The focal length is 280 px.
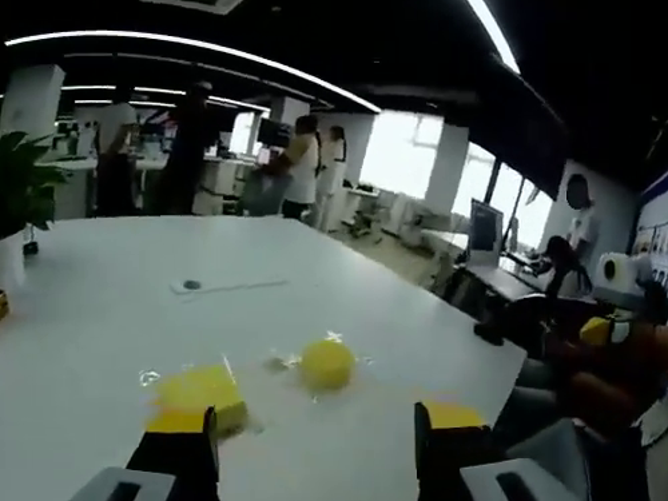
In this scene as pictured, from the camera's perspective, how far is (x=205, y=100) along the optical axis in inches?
92.77

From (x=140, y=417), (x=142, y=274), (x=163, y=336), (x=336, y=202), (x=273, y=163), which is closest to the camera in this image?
(x=140, y=417)

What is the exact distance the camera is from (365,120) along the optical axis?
588.5cm

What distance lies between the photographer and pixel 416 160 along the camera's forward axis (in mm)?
5172

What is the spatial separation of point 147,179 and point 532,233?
5.51m

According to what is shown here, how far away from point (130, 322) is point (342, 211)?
179.42 inches

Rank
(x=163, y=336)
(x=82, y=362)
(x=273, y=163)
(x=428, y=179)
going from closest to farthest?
1. (x=82, y=362)
2. (x=163, y=336)
3. (x=273, y=163)
4. (x=428, y=179)

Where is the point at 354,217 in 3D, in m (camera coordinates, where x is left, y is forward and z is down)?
(-0.375, 5.081, -0.605)

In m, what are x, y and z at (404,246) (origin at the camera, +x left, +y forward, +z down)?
(-1.318, 5.209, -0.088)

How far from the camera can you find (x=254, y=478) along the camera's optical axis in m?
0.22

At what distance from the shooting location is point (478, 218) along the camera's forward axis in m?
0.94

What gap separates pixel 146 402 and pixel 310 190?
240.8cm

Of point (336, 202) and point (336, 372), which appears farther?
point (336, 202)

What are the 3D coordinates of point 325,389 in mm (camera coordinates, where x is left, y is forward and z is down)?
(11, 385, 206)

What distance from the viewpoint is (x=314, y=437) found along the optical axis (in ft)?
0.97

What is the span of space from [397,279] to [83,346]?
0.90 meters

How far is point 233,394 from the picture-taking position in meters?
0.28

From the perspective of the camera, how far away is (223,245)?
33.23 inches

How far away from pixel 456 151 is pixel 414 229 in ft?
5.51

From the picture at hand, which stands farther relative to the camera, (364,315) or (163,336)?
(364,315)

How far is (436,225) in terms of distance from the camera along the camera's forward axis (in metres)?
4.78

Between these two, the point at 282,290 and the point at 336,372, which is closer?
the point at 336,372

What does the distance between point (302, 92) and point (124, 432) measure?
675.6cm
